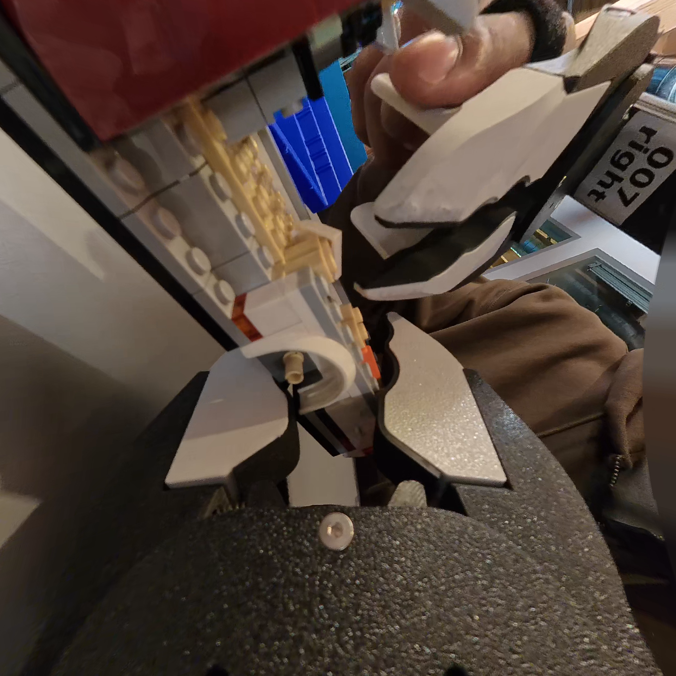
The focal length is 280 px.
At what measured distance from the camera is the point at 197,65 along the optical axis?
36mm

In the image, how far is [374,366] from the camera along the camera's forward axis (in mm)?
95

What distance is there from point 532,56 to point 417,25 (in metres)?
0.041

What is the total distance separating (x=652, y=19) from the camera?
0.080 m

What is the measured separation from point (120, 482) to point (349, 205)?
18.9 cm

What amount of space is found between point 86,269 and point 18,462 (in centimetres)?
6.6

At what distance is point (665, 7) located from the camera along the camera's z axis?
48.69 inches

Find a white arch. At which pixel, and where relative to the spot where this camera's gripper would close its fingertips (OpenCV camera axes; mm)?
[332,360], offset (-1, 15, -75)

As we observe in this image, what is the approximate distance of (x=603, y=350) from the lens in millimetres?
312

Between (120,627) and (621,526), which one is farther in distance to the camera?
(621,526)

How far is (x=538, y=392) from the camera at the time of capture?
0.969 feet

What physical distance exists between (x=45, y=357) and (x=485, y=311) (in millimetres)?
380

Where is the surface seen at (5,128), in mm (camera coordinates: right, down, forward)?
(-44, -28, 37)

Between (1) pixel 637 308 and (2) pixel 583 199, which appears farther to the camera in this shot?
(1) pixel 637 308

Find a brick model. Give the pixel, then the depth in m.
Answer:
(226, 226), 0.055 m

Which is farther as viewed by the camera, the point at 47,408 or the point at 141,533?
the point at 47,408

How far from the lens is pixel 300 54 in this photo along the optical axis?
4.7 centimetres

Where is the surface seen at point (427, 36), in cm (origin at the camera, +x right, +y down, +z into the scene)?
(2.3, -7.8, 7.3)

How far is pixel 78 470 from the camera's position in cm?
8.2
